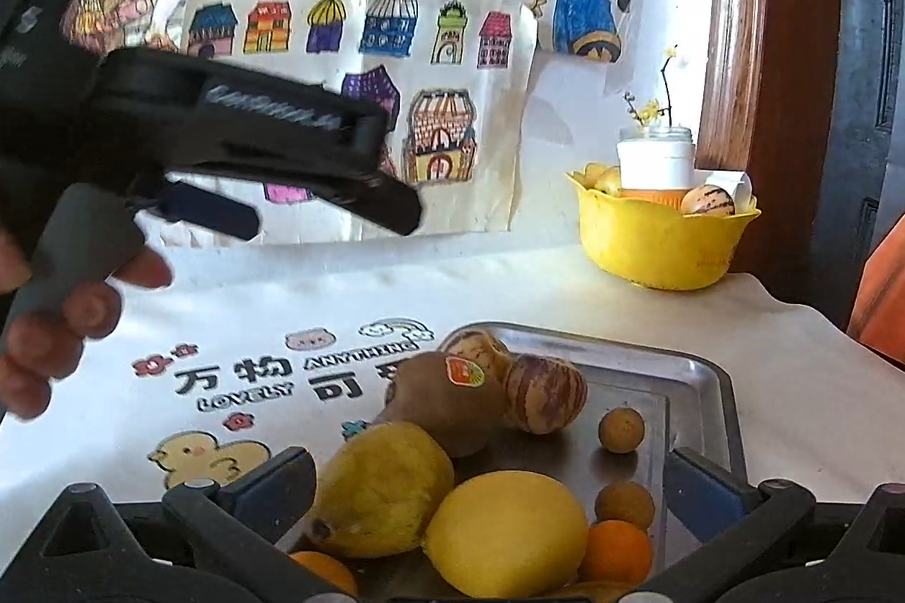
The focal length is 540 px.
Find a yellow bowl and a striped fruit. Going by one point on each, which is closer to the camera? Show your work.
Yellow bowl: at (656, 246), depth: about 49.4 cm
Striped fruit: at (545, 390), depth: about 29.1 cm
Comparison: 29.1 < 49.4
Answer: striped fruit
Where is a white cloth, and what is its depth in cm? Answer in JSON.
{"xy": [828, 416], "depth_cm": 34.3}
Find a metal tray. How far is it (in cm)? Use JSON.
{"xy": [684, 399], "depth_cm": 35.4}
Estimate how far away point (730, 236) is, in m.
0.486
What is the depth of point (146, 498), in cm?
22.8
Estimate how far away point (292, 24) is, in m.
0.397
